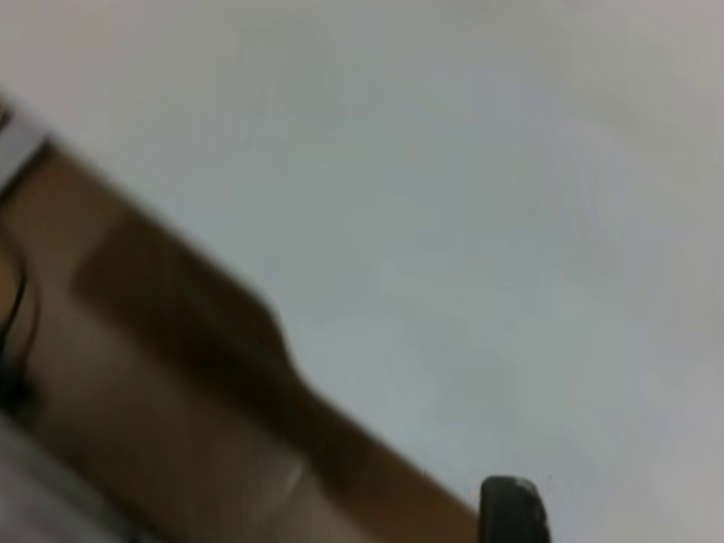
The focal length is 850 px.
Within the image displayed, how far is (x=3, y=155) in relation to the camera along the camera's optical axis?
1.294m

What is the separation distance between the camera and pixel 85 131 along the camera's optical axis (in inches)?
20.88

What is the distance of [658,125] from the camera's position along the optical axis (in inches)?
21.00

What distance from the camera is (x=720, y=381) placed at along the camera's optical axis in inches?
19.30

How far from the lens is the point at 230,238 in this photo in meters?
0.513

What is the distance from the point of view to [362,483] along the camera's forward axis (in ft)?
4.086

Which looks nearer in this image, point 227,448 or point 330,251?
point 330,251

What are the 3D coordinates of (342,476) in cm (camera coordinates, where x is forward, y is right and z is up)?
(124.8, -2.8, -30.1)

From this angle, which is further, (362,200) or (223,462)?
(223,462)

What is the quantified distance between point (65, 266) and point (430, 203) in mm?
947

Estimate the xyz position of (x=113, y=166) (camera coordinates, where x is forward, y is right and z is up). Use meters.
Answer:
(0.524, -0.150, 0.063)

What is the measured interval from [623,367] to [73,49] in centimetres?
38.6

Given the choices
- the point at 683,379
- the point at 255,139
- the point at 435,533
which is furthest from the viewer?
the point at 435,533

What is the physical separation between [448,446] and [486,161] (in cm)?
17.6

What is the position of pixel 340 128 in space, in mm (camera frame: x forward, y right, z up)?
(532, -13, 88)

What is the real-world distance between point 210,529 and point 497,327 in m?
0.861

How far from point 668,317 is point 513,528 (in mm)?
427

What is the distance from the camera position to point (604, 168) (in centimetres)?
52.6

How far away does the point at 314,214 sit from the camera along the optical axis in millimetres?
517

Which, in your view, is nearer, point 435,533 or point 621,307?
point 621,307

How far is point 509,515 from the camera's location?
0.358 feet

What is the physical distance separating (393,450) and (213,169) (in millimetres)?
201

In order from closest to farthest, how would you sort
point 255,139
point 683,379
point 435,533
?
1. point 683,379
2. point 255,139
3. point 435,533
